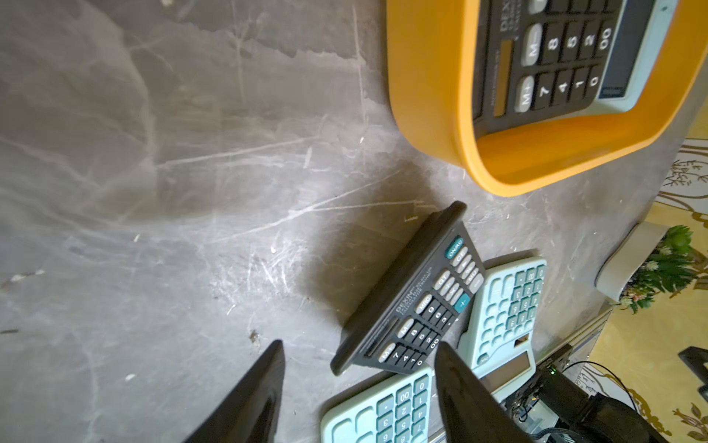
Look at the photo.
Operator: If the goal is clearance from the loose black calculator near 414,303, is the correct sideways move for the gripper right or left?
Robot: Left.
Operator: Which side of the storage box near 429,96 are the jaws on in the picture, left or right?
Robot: Left.
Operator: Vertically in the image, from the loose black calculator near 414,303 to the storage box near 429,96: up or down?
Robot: Up.
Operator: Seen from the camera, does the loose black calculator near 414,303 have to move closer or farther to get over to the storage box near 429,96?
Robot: Closer.
